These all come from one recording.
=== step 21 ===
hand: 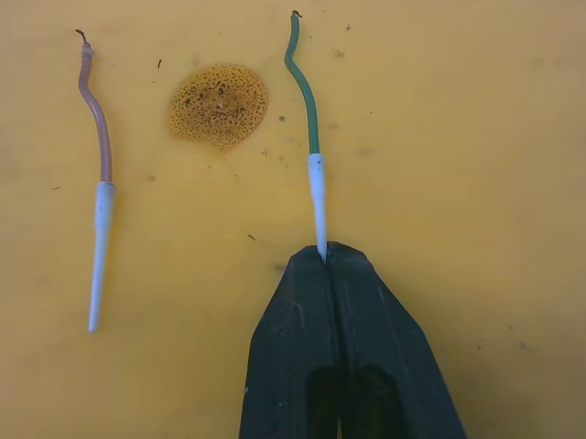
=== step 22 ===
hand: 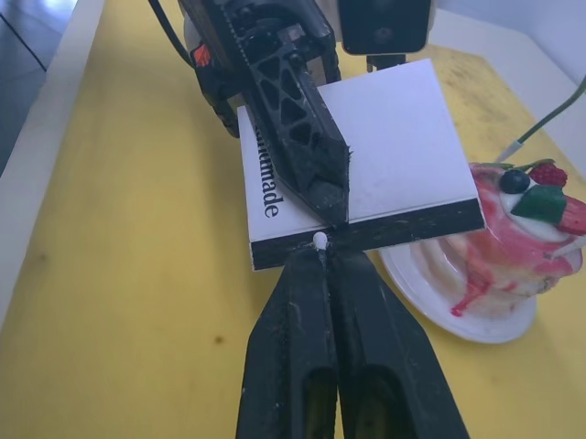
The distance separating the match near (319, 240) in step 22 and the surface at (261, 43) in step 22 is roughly 9 centimetres.
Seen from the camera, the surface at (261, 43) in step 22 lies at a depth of 15 centimetres.
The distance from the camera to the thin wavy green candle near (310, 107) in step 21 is 13 centimetres.
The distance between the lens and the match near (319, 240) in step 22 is 10 centimetres.
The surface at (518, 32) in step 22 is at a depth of 73 centimetres.
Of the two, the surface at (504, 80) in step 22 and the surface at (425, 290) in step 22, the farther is the surface at (504, 80) in step 22.
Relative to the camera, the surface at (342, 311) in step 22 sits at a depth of 7 centimetres.
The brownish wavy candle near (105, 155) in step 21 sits 12 centimetres from the camera.
